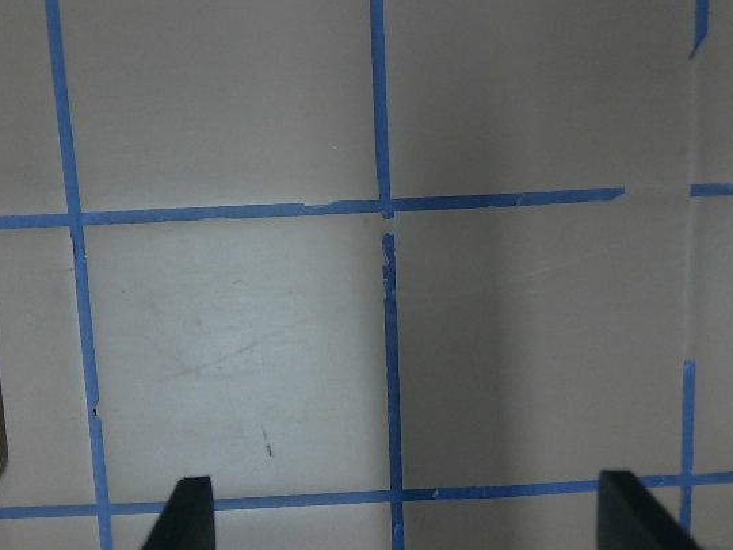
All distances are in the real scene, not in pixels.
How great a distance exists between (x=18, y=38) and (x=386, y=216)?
0.306 m

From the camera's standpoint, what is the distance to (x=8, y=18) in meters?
0.457

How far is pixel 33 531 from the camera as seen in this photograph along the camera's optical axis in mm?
515

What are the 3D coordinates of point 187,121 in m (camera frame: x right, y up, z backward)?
(-0.136, 0.117, -0.472)

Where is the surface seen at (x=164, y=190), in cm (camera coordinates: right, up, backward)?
(-15.5, 6.5, -47.9)

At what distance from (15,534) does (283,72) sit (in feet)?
1.423

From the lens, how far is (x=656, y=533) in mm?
120

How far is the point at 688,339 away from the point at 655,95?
19.5cm

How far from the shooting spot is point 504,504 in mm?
525

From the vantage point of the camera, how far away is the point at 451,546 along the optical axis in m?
0.529

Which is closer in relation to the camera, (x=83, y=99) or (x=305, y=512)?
(x=83, y=99)

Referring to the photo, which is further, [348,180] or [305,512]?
[305,512]

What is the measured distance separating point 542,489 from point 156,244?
370 mm

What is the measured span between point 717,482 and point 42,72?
628 mm

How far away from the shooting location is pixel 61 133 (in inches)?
18.52

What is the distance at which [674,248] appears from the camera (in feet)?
1.638

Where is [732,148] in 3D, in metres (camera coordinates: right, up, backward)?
(0.283, 0.098, -0.490)

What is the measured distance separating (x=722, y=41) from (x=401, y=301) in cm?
31.4

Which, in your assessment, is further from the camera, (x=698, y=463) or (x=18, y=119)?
(x=698, y=463)

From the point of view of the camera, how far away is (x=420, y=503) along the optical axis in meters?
0.522

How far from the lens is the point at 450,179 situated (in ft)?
1.593
